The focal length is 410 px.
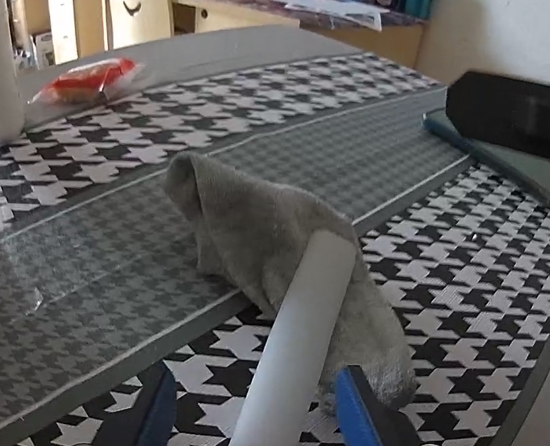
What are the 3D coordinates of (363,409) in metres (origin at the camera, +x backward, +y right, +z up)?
(-0.090, 0.022, -0.045)

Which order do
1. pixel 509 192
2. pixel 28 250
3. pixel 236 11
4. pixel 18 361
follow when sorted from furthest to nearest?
1. pixel 236 11
2. pixel 509 192
3. pixel 28 250
4. pixel 18 361

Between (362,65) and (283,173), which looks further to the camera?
(362,65)

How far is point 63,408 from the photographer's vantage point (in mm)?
124

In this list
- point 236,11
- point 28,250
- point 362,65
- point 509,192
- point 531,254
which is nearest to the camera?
point 28,250

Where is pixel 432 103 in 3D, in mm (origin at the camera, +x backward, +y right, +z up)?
(-415, 174, 135)

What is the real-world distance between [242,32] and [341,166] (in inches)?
14.88

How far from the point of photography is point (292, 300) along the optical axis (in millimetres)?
152

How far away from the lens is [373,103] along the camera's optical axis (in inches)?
14.93

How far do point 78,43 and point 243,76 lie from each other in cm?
151.1

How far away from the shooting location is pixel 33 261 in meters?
0.177

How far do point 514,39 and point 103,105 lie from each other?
106.2cm

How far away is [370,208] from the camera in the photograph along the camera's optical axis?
0.791ft

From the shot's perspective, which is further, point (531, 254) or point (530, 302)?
point (531, 254)

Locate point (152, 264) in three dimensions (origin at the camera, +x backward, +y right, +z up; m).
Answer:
(-0.185, -0.058, -0.019)

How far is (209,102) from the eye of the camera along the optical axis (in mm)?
333

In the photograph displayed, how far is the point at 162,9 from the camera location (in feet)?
3.070

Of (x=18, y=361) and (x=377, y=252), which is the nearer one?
(x=18, y=361)

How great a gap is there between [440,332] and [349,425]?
9.7 cm

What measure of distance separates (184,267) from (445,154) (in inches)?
9.40

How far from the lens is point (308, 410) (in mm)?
138

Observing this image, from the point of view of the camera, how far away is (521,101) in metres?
0.081

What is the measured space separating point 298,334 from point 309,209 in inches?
2.38
